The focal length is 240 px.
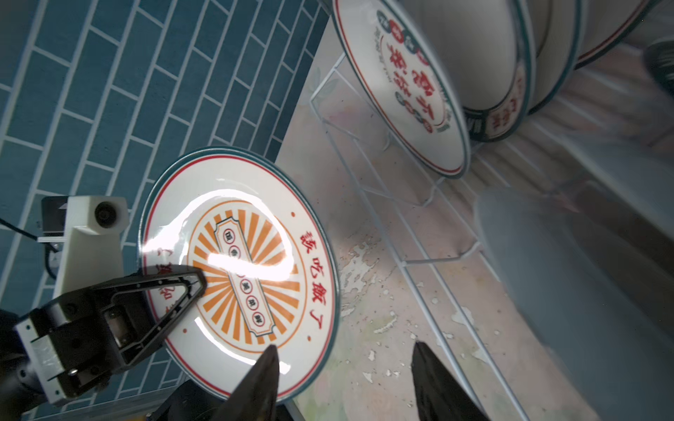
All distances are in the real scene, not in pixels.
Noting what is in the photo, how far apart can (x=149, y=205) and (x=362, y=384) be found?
304 millimetres

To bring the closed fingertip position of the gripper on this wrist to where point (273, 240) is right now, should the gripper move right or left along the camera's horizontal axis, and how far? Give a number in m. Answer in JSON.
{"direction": "left", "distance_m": 0.047}

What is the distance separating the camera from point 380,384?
0.969ft

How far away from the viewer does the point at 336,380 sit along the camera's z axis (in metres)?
0.337

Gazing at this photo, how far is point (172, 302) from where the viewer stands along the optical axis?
0.193 meters

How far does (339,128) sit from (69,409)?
31.16 inches

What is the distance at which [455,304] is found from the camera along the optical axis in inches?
10.12

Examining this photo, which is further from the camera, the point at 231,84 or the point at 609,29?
the point at 231,84

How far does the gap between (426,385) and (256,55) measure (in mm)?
637

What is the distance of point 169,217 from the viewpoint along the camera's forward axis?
0.625 feet

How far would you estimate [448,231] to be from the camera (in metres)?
0.282

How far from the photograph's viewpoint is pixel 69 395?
15.2cm

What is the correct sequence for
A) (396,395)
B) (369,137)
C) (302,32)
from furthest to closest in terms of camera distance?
(302,32)
(369,137)
(396,395)

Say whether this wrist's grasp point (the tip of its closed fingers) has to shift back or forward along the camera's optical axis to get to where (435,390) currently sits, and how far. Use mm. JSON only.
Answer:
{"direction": "back", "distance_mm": 26}

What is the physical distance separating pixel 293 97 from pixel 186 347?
57.4 centimetres

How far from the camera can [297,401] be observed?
0.374 metres

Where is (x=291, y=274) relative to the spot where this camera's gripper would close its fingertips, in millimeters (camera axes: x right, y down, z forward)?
(-34, -15, 69)

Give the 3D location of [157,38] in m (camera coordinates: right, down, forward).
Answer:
(-0.323, -0.298, 0.414)

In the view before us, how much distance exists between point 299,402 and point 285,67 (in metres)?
0.653

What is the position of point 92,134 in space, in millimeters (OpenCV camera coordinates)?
(-419, -136, 397)

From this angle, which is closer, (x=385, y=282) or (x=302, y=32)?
(x=385, y=282)

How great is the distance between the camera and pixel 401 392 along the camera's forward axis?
27.8 centimetres

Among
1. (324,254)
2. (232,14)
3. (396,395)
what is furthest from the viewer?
(232,14)

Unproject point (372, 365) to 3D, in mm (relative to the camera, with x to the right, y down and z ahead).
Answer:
(38, 175, 307)

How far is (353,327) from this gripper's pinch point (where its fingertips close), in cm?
26.0

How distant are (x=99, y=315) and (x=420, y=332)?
0.293m

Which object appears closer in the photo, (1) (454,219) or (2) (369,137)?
(1) (454,219)
